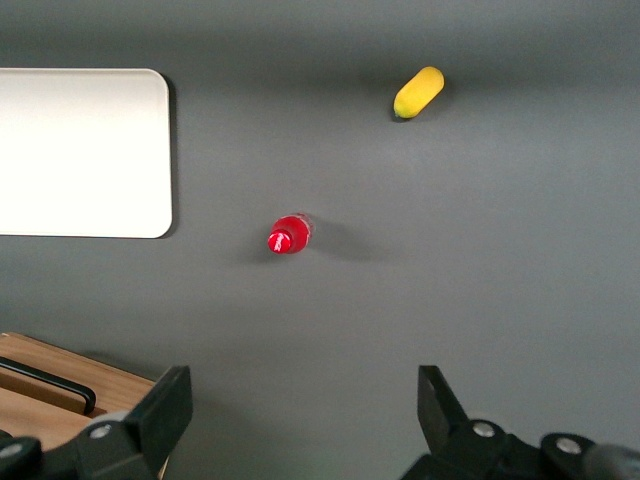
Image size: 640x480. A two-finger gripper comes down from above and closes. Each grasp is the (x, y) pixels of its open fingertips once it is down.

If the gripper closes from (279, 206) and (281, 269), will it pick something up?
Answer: Yes

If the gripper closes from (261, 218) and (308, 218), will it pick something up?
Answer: No

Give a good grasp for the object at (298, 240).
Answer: [[280, 261], [294, 215]]

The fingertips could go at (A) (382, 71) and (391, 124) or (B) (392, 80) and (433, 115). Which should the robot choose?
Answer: B

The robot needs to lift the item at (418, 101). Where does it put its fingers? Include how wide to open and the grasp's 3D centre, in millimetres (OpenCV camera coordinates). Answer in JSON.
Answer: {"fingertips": [[402, 80], [430, 110]], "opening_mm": 61, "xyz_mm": [137, -218, 576]}

